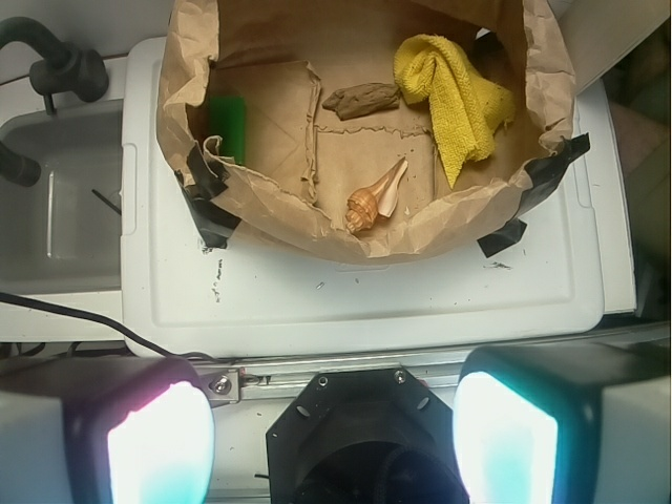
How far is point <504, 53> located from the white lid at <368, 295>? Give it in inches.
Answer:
From point <504, 53> to the white lid at <368, 295> it is 9.0 in.
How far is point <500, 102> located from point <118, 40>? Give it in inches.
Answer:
From point <500, 102> to point <118, 40> it is 13.8 in.
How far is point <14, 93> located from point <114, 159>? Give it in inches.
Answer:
From point <14, 93> to point <114, 159> it is 4.9 in.
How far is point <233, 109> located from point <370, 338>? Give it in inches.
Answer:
From point <233, 109> to point <370, 338> it is 8.8 in.
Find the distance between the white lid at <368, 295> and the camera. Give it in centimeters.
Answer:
In camera coordinates, the white lid at <368, 295> has a depth of 28.5 cm.
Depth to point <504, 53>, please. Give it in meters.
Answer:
Looking through the camera, point <504, 53> is about 0.270 m away.
